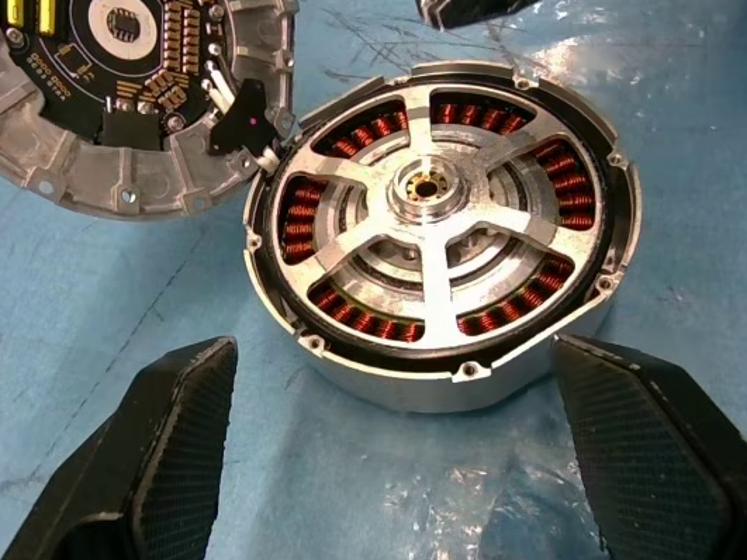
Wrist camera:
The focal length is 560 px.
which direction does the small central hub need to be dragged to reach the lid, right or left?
Left
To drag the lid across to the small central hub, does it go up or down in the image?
Down
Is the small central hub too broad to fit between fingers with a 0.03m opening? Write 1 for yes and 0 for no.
0
